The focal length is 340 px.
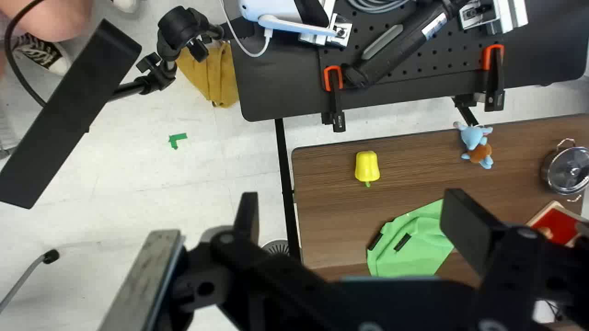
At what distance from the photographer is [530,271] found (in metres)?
0.09

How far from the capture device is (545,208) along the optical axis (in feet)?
2.48

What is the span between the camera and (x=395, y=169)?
2.340ft

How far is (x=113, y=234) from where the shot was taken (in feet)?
4.63

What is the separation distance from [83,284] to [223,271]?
1708 millimetres

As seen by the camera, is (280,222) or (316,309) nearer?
(316,309)

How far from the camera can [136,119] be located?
127.2 centimetres

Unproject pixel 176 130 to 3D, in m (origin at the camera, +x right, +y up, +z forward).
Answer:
(-0.460, 0.140, 1.293)

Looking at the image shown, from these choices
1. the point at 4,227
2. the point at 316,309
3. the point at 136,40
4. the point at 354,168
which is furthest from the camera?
the point at 4,227

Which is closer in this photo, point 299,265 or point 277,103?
point 299,265

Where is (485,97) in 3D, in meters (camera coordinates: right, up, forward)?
(0.324, 0.118, 0.577)

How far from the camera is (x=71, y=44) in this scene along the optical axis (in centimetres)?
116.1

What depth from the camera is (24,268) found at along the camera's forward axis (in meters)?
1.43

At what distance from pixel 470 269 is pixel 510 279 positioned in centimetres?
82.1

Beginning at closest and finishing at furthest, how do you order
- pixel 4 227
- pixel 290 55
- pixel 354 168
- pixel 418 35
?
pixel 418 35, pixel 290 55, pixel 354 168, pixel 4 227

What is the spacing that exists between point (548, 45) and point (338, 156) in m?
0.41

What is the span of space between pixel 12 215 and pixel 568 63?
182.0 cm

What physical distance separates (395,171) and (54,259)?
4.750ft

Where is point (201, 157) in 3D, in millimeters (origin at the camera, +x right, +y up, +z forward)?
(-374, 37, 1332)

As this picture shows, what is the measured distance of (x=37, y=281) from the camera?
4.775 feet

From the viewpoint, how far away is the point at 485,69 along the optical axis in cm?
55.8

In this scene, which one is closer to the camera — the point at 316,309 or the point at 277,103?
the point at 316,309

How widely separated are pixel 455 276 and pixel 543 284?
78.5 cm
